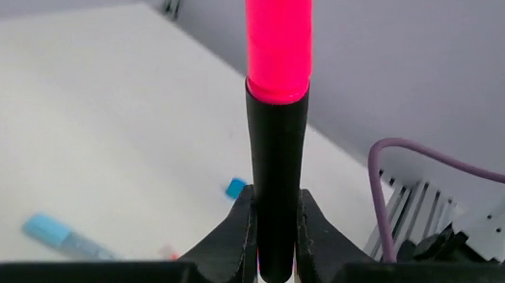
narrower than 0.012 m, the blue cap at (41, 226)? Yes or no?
No.
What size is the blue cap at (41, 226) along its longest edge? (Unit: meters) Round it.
0.04
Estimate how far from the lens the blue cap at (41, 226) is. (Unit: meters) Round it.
0.40
